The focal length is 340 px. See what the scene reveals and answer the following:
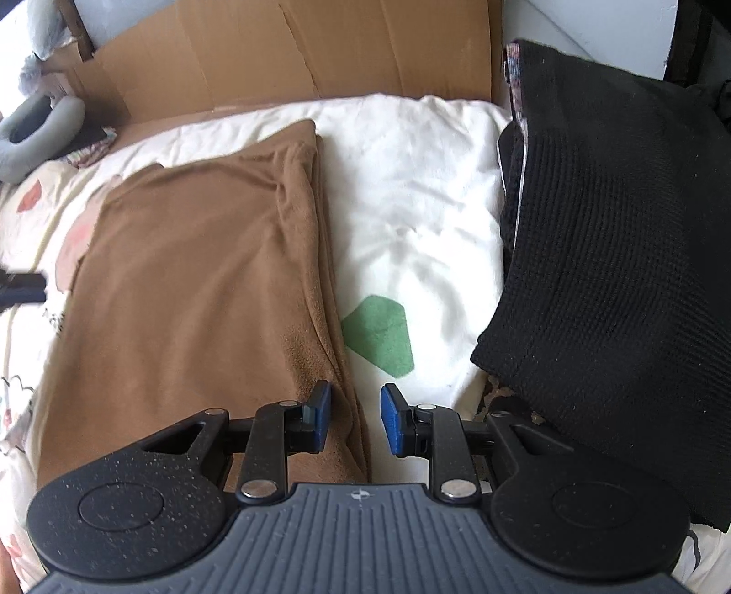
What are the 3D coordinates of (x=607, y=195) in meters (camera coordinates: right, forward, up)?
(0.094, 0.100, 0.043)

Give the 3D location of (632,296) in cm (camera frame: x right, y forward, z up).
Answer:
(10.6, 10.2, 0.4)

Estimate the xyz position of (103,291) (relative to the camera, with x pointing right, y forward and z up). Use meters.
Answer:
(-0.237, 0.243, 0.014)

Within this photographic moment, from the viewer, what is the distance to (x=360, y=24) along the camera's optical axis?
278 mm

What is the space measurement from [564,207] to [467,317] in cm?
9.9

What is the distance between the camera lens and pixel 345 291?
0.734 feet

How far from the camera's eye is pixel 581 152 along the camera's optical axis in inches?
4.05

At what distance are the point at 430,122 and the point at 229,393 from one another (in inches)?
11.57

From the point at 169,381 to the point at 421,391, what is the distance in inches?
5.95

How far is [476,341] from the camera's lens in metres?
0.18

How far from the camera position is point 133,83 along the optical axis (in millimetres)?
452

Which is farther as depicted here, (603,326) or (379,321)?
(379,321)

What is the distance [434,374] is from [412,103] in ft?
0.93

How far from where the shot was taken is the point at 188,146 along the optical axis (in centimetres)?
37.6

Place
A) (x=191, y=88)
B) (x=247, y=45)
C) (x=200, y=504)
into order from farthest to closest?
(x=191, y=88) > (x=247, y=45) > (x=200, y=504)

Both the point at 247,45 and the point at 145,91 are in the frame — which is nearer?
the point at 247,45

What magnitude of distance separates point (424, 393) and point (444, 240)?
11.0cm

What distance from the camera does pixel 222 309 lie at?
0.21 meters

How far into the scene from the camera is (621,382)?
0.11 metres

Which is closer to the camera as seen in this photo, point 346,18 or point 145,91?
point 346,18

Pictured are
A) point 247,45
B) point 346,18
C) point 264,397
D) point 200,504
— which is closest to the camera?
point 200,504

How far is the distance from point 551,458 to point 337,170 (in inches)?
11.17

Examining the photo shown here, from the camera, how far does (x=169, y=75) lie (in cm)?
42.5
